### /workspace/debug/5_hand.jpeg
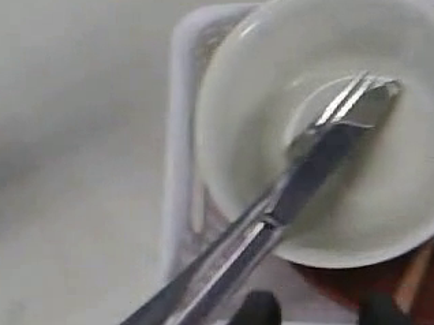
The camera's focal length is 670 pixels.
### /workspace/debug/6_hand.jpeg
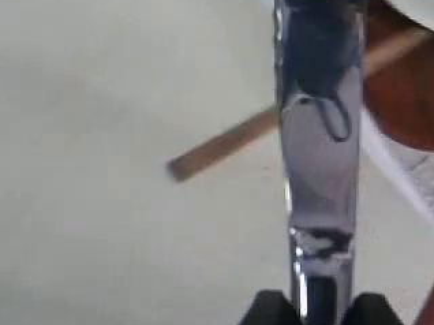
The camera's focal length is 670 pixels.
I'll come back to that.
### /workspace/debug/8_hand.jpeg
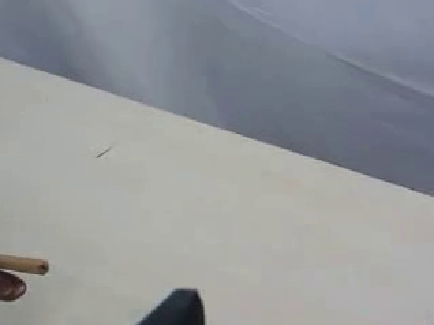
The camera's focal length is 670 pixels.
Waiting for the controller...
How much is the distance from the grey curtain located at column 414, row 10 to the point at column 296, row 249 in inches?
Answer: 15.5 inches
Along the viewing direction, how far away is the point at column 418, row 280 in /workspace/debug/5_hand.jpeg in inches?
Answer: 10.3 inches
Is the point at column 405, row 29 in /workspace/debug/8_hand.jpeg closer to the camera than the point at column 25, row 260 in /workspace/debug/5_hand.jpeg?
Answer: nope
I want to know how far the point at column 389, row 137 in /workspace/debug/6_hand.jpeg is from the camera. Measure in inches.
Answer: 10.0 inches
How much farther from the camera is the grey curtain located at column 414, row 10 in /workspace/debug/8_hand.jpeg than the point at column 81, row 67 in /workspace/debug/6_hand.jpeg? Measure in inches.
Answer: 19.2 inches
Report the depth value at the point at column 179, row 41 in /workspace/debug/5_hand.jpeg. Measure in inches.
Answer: 12.1 inches
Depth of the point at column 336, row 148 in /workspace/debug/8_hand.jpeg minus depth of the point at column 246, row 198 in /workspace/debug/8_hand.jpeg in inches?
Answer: 16.3 inches
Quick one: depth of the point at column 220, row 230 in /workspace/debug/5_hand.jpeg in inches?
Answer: 12.3 inches
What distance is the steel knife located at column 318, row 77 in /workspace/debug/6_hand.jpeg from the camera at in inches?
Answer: 3.6 inches
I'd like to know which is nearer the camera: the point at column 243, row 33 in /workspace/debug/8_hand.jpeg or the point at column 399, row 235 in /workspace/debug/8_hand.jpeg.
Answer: the point at column 399, row 235 in /workspace/debug/8_hand.jpeg
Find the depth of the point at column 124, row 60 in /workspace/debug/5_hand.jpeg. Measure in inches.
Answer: 16.5 inches
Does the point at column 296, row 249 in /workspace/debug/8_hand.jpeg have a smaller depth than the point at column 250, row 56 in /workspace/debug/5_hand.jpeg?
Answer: nope
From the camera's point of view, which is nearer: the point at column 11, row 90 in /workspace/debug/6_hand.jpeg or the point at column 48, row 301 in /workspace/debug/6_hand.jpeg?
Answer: the point at column 11, row 90 in /workspace/debug/6_hand.jpeg
